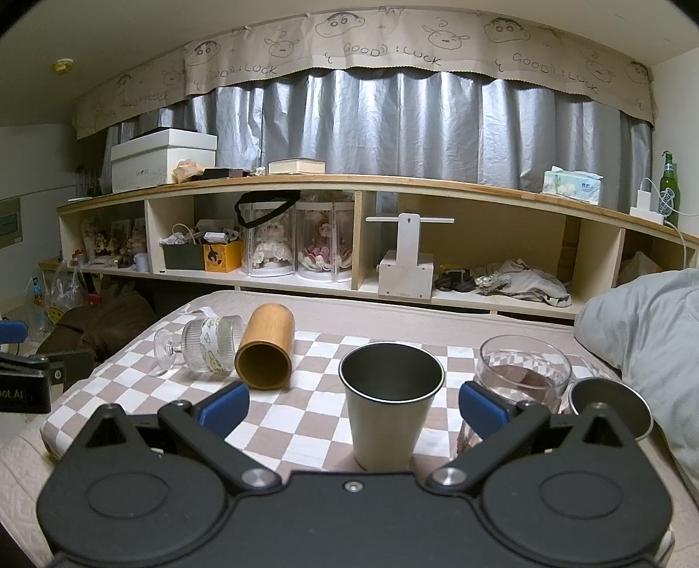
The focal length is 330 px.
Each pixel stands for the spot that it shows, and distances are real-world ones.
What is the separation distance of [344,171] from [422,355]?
0.88m

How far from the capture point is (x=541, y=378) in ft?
0.78

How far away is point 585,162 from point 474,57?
51.6cm

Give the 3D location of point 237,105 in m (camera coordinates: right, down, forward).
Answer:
(-0.448, -0.743, 1.001)

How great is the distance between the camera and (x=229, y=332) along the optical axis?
389 millimetres

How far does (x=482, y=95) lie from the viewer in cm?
84.7

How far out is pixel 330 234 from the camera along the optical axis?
87.3 centimetres

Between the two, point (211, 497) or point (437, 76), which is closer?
point (211, 497)

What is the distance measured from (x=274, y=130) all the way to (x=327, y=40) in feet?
1.30

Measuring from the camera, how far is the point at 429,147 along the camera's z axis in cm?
94.9

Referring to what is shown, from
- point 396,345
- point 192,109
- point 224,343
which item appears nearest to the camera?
point 396,345

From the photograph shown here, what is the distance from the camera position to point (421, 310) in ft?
2.49

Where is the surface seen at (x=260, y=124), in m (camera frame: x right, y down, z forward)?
(-0.364, -0.673, 1.055)

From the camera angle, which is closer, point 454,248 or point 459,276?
point 459,276

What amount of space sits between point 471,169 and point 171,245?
1019 mm

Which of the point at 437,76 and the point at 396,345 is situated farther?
the point at 437,76

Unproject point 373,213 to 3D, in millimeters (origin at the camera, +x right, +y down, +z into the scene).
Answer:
(47, -257, 916)

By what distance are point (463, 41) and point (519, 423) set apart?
116.0 centimetres

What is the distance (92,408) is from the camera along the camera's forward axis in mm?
295

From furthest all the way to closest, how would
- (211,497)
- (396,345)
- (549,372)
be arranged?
1. (396,345)
2. (549,372)
3. (211,497)

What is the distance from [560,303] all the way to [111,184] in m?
1.55

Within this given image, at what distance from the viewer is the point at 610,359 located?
1.728 ft

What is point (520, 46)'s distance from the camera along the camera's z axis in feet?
2.38
